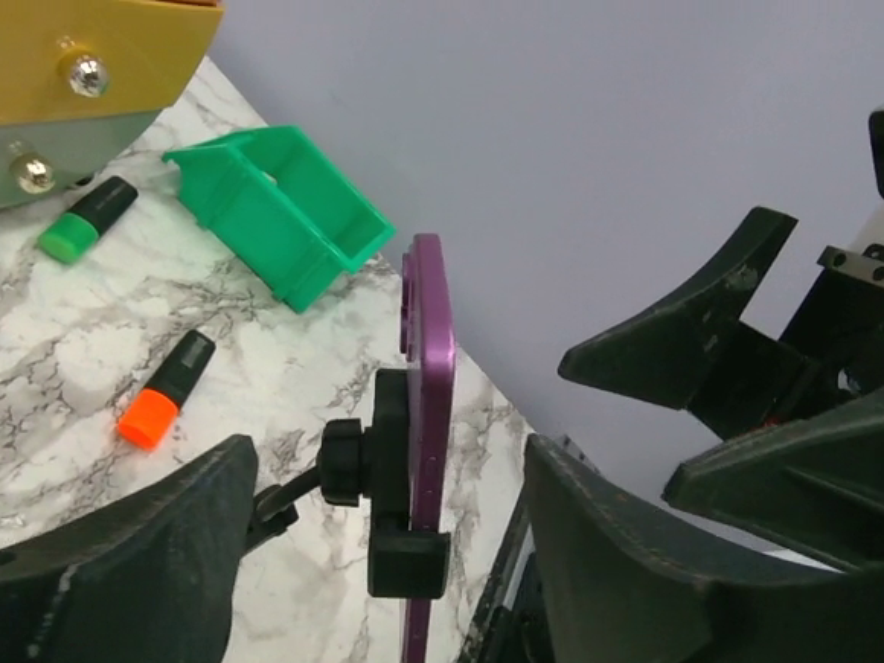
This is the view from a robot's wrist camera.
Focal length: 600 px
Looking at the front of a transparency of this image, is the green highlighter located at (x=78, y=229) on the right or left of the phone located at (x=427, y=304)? left
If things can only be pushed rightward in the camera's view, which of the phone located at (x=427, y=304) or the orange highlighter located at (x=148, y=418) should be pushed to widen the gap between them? the phone
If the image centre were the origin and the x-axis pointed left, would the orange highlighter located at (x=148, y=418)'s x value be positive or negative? positive
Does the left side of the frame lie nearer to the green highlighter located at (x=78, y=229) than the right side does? yes
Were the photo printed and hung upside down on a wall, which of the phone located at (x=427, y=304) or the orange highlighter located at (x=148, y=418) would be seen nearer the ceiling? the orange highlighter
